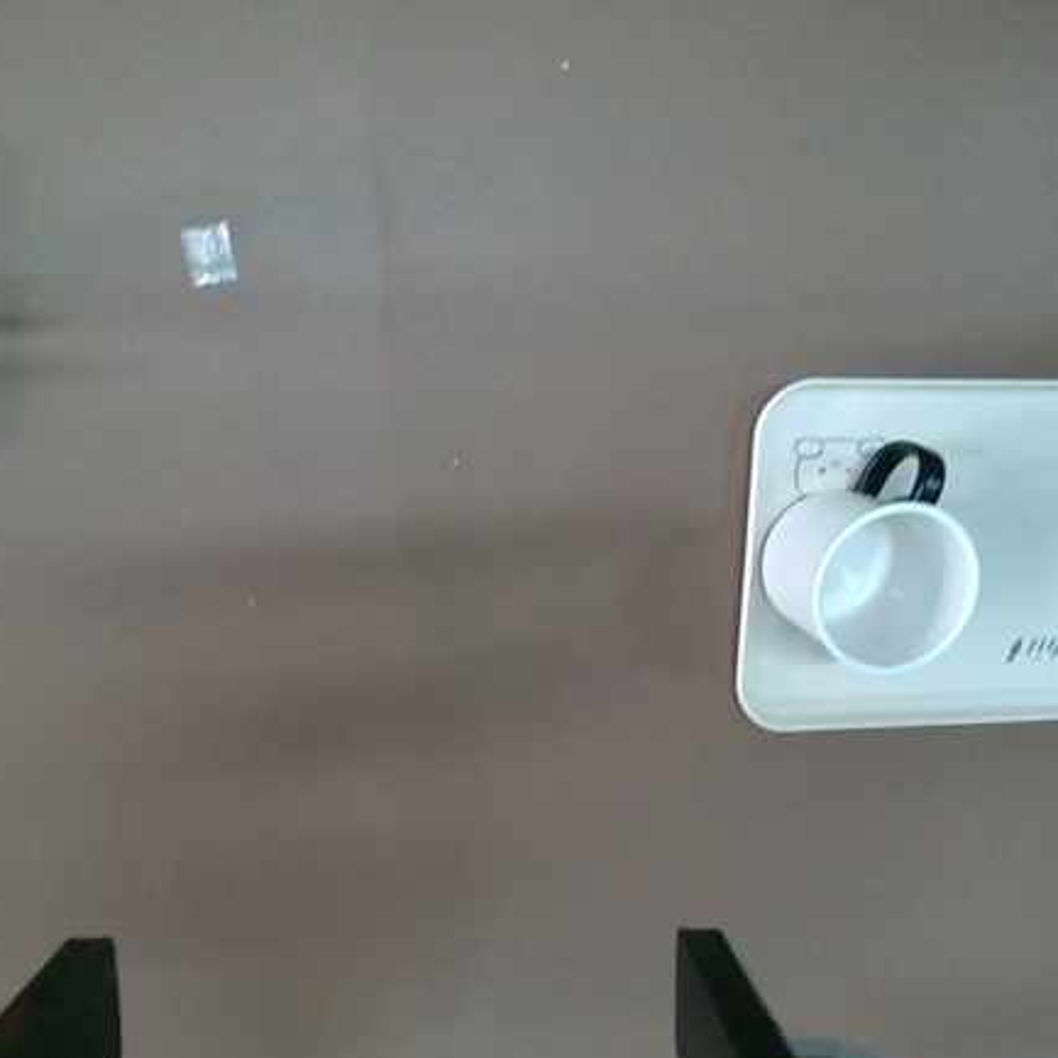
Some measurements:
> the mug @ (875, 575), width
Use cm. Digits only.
10.2
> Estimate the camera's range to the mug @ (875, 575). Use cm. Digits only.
59.4
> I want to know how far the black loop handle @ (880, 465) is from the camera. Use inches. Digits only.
21.8
